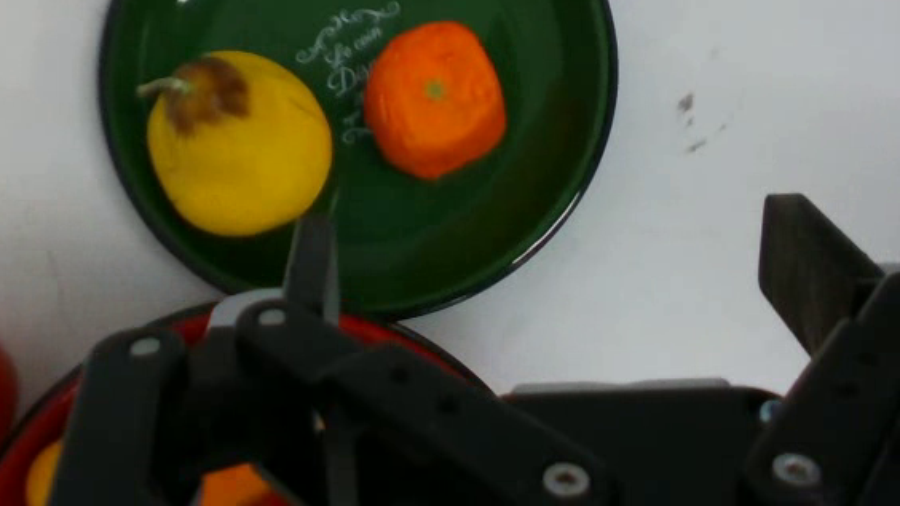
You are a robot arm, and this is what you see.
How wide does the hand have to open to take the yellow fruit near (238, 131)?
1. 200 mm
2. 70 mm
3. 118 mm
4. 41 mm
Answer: 2.
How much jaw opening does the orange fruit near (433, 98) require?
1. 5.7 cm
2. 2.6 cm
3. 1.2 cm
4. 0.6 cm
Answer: 1.
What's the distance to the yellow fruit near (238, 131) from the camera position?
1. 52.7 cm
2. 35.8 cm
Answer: 2.
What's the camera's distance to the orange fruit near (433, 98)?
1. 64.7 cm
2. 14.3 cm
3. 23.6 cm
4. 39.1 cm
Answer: 4.
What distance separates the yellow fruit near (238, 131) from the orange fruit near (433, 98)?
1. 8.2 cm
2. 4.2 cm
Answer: 1.
